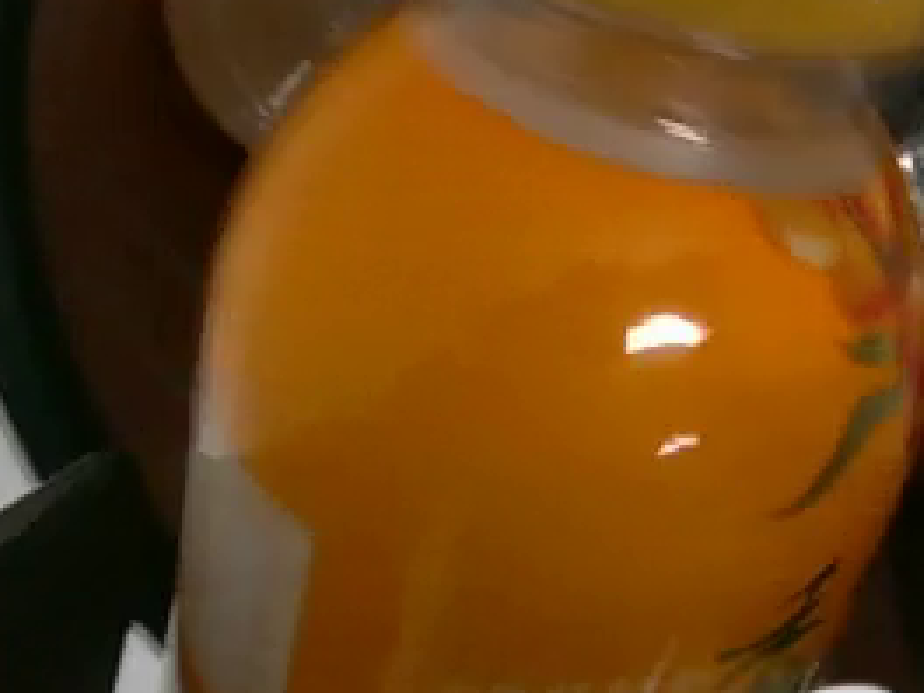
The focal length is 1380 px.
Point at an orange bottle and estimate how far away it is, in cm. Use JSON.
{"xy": [568, 351], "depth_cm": 10.7}
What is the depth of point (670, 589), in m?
0.112
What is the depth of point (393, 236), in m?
0.111
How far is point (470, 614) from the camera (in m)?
0.114
